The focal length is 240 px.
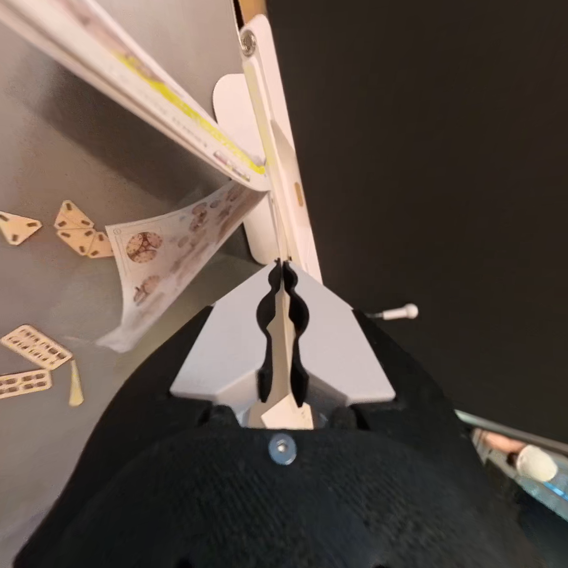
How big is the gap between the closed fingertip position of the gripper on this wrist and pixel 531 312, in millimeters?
162

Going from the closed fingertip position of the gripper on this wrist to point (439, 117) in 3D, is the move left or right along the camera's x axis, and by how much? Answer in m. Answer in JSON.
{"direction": "right", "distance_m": 0.083}

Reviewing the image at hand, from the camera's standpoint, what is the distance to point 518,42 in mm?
103

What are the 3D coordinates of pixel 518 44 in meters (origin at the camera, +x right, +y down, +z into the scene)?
(0.101, -0.103, 0.103)

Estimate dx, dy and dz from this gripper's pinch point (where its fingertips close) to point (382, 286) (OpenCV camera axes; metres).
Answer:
(0.083, 0.017, 0.049)

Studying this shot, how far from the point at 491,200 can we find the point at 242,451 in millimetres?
172

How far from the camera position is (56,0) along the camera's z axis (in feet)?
0.245

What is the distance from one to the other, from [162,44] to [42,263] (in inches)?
9.34

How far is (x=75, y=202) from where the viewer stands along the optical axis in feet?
0.743

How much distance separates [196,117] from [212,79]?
18.6cm

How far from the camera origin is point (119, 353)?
287 millimetres

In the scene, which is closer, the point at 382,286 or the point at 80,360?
the point at 382,286

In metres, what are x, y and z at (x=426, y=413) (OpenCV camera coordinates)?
(0.036, 0.033, 0.060)

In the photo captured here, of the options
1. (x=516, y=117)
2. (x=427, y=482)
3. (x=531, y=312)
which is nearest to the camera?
(x=427, y=482)

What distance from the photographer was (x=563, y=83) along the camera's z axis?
0.335 ft

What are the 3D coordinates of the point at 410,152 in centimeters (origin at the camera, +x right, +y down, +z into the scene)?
(7.6, -7.9, 14.3)

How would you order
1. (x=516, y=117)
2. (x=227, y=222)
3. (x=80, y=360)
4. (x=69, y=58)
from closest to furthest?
(x=69, y=58) < (x=516, y=117) < (x=227, y=222) < (x=80, y=360)

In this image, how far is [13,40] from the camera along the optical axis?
181 mm

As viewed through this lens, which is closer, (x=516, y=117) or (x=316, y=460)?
(x=316, y=460)

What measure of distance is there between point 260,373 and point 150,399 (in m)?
0.029

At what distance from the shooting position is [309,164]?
0.584 ft

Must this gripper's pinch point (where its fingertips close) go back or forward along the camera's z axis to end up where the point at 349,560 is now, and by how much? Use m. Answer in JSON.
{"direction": "back", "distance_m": 0.116}

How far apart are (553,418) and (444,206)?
186mm

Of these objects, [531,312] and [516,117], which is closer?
[516,117]

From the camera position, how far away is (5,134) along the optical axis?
19.2 cm

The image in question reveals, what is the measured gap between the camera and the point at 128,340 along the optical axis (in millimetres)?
287

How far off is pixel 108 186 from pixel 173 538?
0.942 ft
